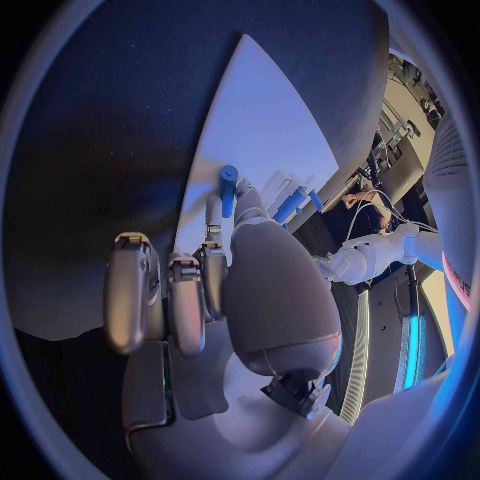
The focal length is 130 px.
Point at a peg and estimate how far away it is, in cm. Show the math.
Location: (227, 191)
Edges: (226, 217), (229, 165)
Apparent span = sqrt((229 - 226)^2 + (217 - 165)^2) = 52 px
Real span: about 4.7 cm
Distance = focal length * real span / apparent span = 130 * 4.7 / 52 = 11.8 cm
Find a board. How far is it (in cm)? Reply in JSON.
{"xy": [271, 131], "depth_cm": 9.9}
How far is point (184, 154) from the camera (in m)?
0.081
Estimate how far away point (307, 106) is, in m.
0.091
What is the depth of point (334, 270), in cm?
31.6
